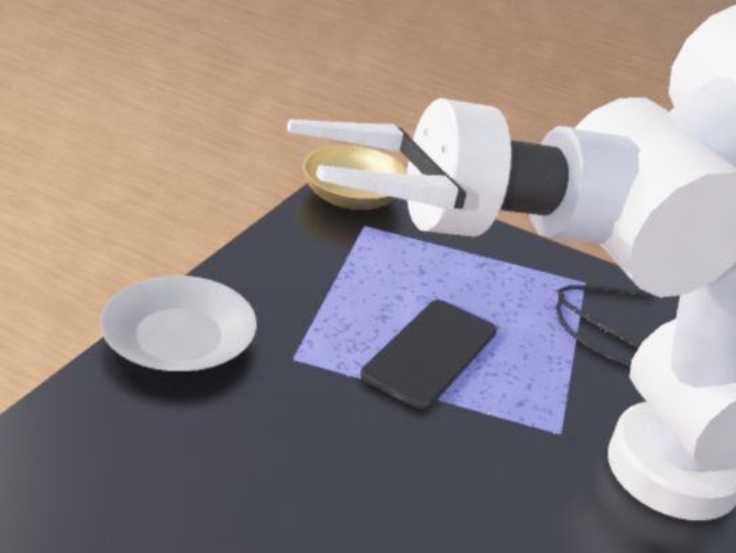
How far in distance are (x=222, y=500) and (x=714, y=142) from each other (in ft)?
1.48

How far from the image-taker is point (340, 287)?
40.98 inches

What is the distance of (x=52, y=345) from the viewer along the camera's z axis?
186.8 cm

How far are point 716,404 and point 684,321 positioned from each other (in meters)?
0.07

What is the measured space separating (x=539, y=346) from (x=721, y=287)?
0.30 metres

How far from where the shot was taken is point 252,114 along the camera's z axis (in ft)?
9.03

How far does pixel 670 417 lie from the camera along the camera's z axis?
806mm

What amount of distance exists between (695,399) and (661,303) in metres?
0.33

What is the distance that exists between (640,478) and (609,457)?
0.159 ft

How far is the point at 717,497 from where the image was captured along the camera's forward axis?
817mm

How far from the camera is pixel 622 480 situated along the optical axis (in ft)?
2.79

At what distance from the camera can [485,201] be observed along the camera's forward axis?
1.836 ft

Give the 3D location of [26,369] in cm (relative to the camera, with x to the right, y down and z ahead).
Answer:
(-62.0, 16.9, 180.4)

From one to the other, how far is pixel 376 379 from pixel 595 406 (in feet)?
0.69

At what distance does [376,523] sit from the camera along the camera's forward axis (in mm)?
787

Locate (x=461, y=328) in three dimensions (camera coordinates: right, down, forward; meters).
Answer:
(0.093, 0.052, 0.996)

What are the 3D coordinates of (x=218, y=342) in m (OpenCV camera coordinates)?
(-0.140, 0.062, 0.936)

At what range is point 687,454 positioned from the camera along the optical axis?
82.3 centimetres
